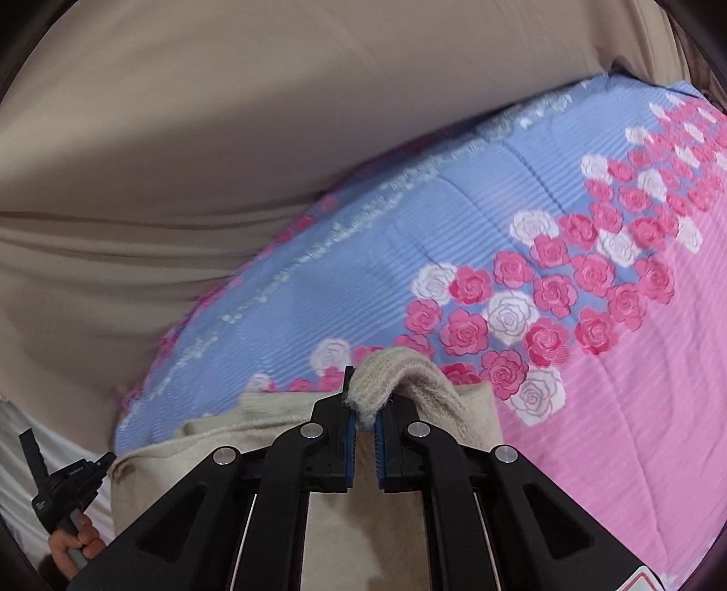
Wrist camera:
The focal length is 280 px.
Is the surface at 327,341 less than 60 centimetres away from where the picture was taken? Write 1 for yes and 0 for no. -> 1
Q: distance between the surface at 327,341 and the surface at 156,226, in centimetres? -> Looks like 29.3 centimetres.
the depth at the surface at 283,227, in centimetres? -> That's 40.6 centimetres.
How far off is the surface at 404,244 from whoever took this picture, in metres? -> I'd estimate 0.246 metres.
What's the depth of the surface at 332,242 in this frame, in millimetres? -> 315 millimetres or so.
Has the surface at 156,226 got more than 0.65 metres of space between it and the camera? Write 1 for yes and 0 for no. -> 0
